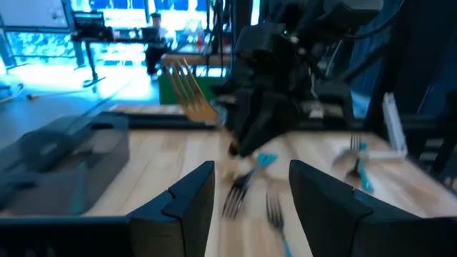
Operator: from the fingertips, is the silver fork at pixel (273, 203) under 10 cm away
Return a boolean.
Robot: false
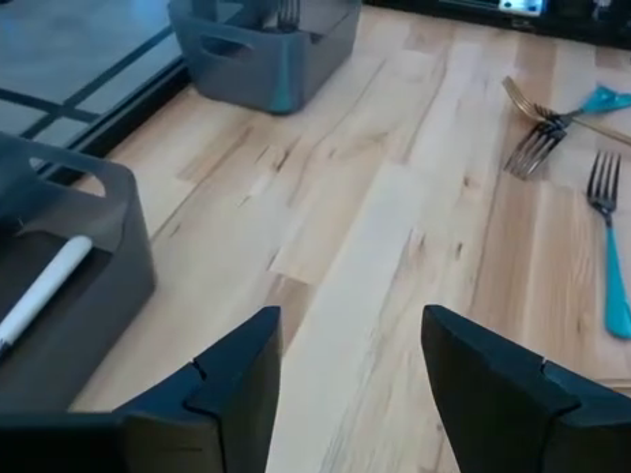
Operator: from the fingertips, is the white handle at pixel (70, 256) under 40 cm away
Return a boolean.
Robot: true
